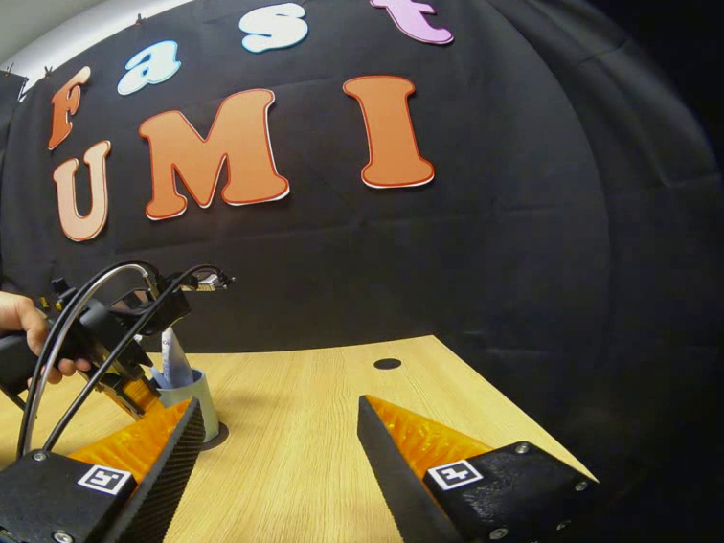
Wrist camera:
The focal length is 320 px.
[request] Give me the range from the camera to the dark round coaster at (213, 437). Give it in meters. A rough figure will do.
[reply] Somewhere near 0.31 meters.
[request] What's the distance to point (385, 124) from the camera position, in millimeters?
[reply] Maybe 576 millimeters.
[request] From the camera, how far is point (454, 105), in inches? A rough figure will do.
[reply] Somewhere near 23 inches.
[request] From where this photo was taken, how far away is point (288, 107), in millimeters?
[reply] It's roughly 562 millimeters from the lens.
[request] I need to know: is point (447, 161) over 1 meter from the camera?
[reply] No.
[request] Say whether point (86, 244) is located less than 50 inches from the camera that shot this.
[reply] Yes.
